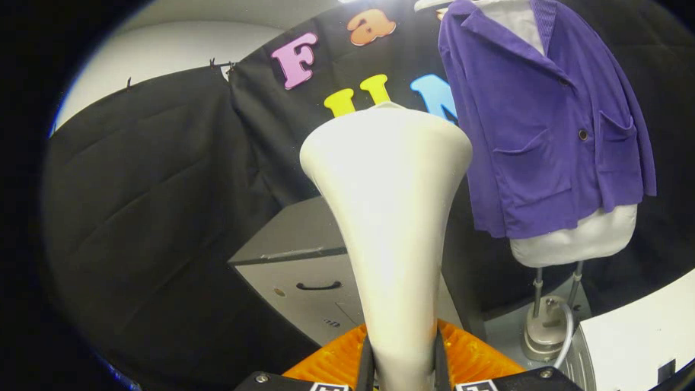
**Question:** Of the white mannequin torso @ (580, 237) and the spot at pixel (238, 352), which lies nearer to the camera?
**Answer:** The white mannequin torso @ (580, 237), I think.

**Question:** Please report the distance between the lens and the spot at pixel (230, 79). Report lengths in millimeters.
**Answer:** Around 1161 millimeters.

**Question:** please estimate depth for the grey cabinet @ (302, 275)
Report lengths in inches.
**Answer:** The grey cabinet @ (302, 275) sits about 18.6 inches away.

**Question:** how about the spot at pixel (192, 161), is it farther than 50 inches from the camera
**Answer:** no

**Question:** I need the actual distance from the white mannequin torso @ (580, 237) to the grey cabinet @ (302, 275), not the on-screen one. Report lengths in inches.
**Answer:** Straight line: 23.6 inches.

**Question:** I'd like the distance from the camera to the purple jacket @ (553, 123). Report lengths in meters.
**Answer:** 0.326 meters or so.

